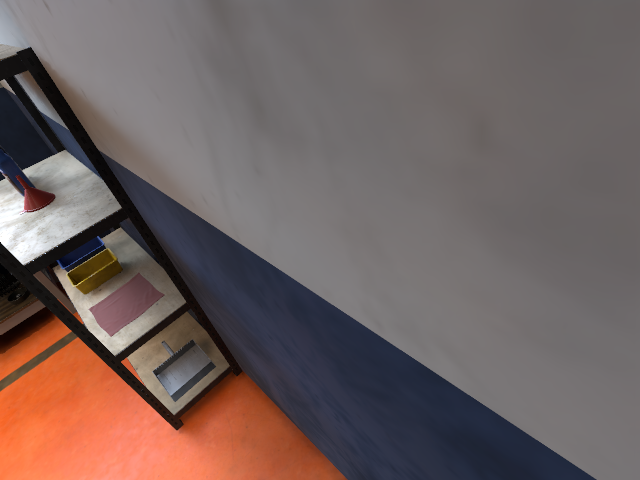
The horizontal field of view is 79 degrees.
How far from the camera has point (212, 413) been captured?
188.2cm

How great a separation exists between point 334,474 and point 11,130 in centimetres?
285.5

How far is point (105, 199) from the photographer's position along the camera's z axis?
138.9 centimetres

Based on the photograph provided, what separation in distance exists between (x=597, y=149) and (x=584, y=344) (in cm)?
13.7

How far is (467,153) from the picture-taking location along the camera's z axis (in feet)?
0.745

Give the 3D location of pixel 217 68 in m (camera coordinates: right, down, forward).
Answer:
(-0.100, -0.167, 0.379)

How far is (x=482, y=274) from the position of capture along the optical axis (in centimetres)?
27.8

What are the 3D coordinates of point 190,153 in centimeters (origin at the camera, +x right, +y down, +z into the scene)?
(-19.6, -13.1, 58.7)

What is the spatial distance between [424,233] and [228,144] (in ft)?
0.906

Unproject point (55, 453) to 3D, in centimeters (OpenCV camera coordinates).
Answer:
(-129.9, 104.9, 190.7)

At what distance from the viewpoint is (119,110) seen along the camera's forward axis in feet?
2.426

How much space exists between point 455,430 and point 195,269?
0.927 meters

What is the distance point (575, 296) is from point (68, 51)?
922mm

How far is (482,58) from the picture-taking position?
0.619 feet

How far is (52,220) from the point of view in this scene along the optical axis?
4.453 ft

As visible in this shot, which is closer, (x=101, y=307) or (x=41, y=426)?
(x=101, y=307)

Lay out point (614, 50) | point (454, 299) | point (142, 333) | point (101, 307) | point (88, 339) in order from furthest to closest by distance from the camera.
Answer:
point (101, 307) → point (142, 333) → point (88, 339) → point (454, 299) → point (614, 50)

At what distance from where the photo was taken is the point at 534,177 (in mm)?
205

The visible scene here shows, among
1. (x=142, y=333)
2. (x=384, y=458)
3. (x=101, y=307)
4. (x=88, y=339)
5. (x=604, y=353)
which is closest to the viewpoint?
(x=604, y=353)

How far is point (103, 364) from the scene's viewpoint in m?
2.270

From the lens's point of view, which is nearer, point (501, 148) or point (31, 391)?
point (501, 148)

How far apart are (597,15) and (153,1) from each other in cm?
39.9
